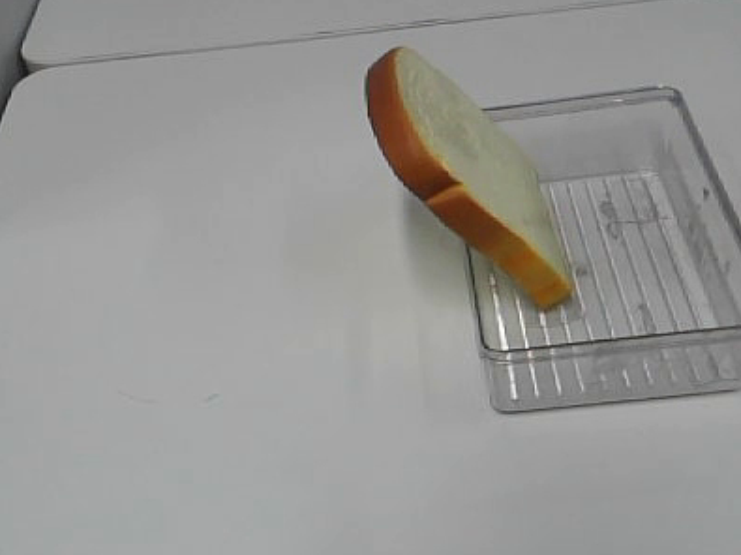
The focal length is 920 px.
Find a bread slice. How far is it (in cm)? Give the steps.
Pixel: (445, 149)
Edges: (368, 73), (571, 275)
Apparent size = √((571 − 368)² + (275 − 73)²) = 286 px
True size ≈ 14.5 cm
Distance = focal length × true size / apparent size = 920 × 14.5 / 286 = 46.6 cm
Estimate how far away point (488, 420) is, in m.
0.447
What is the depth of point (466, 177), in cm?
43.6
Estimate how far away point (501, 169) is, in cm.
48.0
